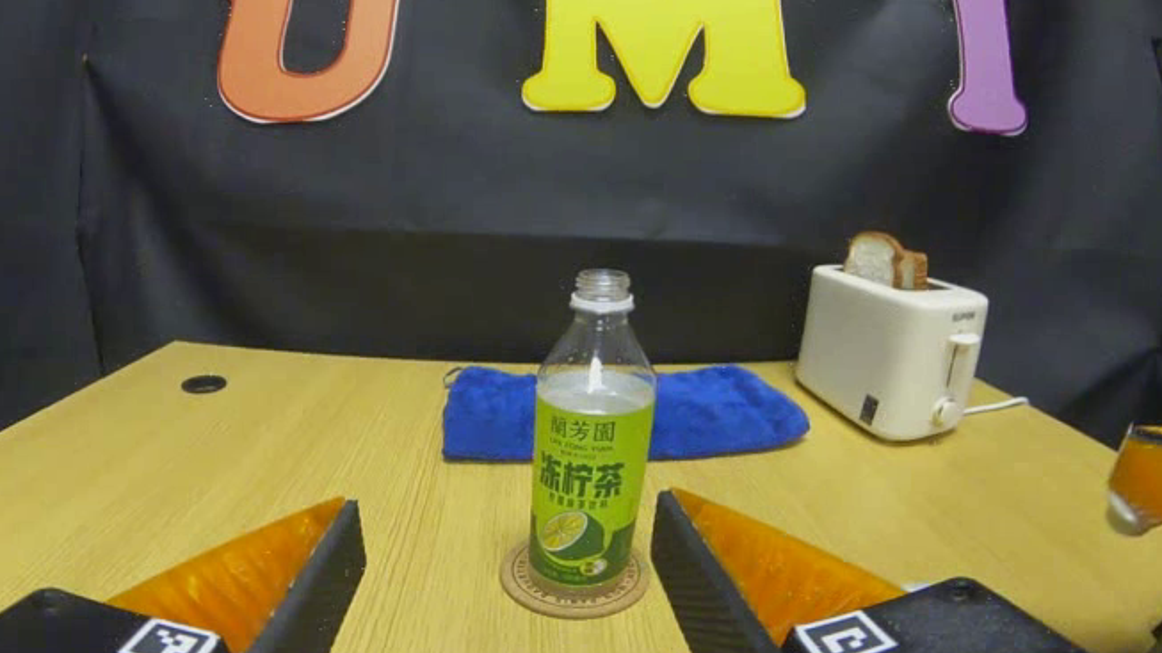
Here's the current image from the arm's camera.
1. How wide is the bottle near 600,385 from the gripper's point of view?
2.0 in
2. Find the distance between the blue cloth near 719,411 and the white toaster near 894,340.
6.8 in
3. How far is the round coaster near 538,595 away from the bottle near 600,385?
5.6 in
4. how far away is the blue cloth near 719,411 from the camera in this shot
18.3 in
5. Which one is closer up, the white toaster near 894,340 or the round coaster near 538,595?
the round coaster
